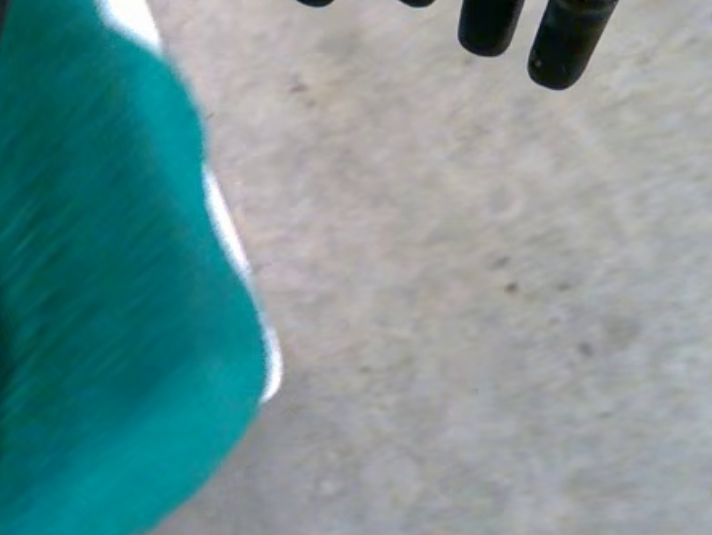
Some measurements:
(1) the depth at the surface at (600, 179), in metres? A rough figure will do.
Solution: 0.52m
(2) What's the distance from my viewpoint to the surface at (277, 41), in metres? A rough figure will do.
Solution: 0.56m
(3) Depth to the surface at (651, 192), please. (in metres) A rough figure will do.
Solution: 0.51m
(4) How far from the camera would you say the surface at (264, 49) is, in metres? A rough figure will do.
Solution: 0.56m
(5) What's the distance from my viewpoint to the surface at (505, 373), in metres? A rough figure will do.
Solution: 0.55m
